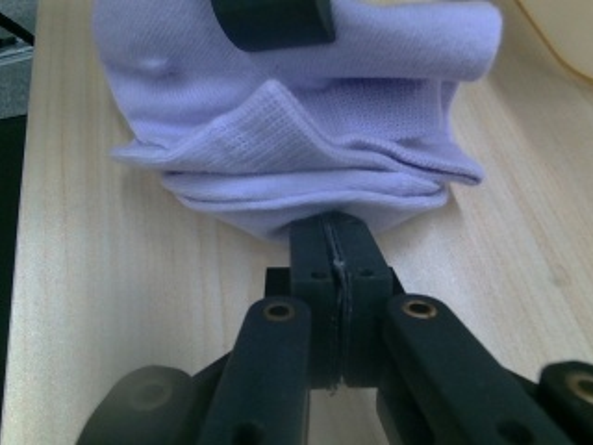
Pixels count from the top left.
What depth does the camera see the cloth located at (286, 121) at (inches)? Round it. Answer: Depth: 3 in.
